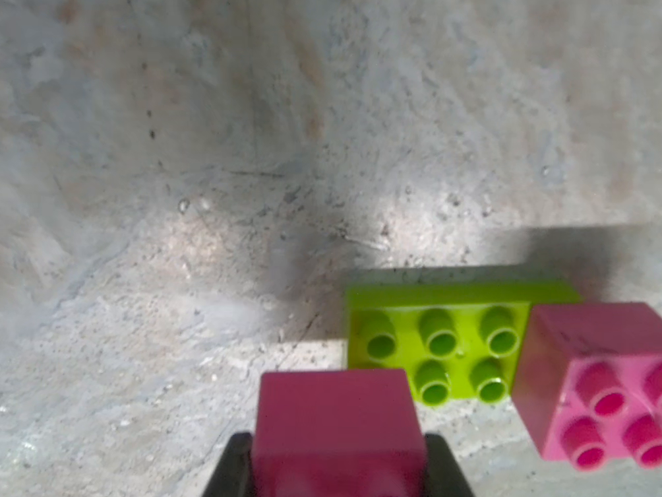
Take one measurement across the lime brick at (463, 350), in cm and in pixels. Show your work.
Actual size ~ 3.4 cm
Opposite edges: (462, 284), (465, 398)
Size in the image = sqrt((465 - 462)**2 + (398 - 284)**2) = 114 px
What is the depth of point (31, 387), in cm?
13.0
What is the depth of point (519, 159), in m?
0.115
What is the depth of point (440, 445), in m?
0.088
